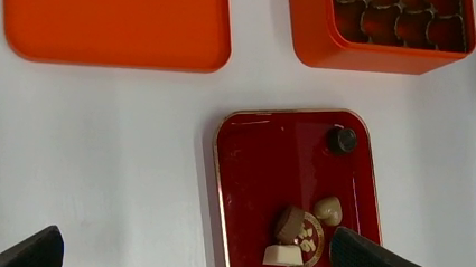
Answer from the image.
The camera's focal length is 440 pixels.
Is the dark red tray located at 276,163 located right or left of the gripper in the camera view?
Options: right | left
right

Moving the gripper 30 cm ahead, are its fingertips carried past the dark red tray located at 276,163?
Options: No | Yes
Yes

